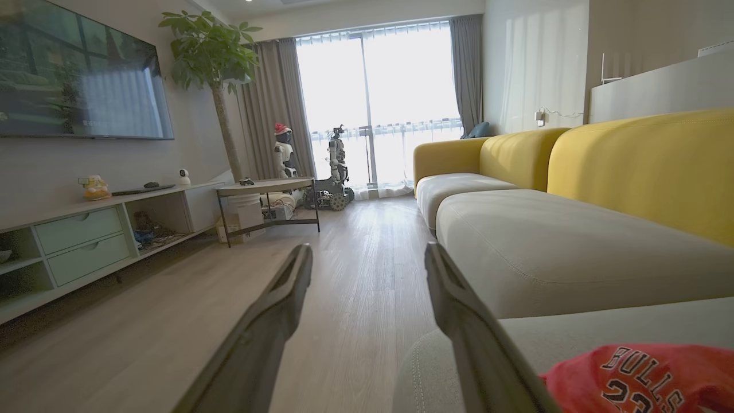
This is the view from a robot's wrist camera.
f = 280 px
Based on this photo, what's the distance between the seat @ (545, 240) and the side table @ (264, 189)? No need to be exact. 1.9 m
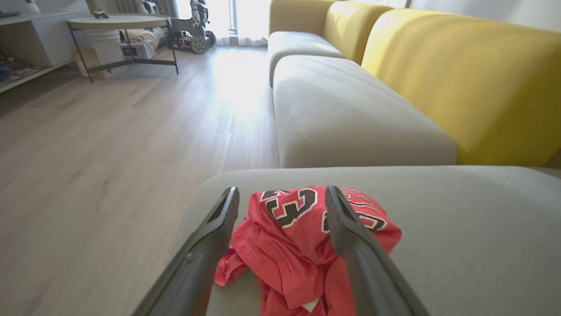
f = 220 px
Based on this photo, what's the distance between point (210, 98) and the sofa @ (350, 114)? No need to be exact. 1.2 m
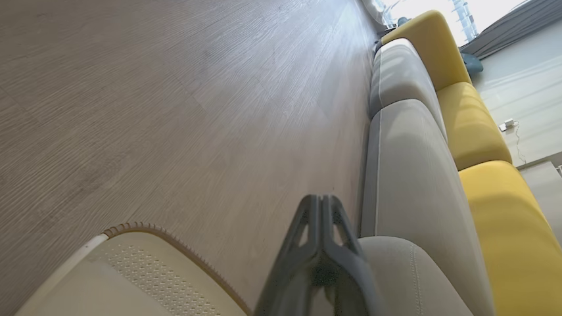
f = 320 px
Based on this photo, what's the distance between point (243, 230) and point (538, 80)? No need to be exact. 3.0 m
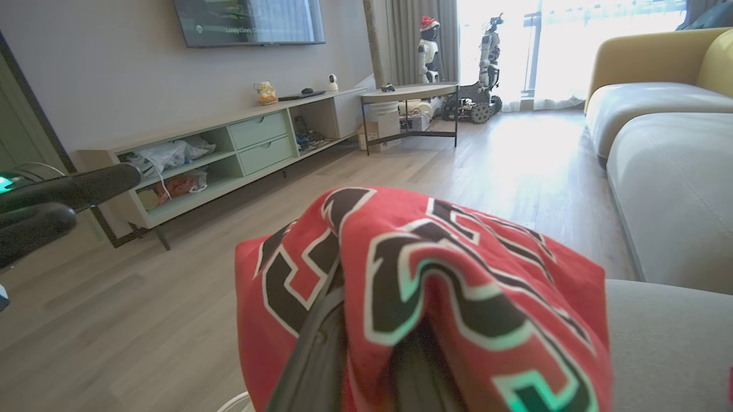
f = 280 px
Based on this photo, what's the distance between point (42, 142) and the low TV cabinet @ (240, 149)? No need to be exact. 0.8 m
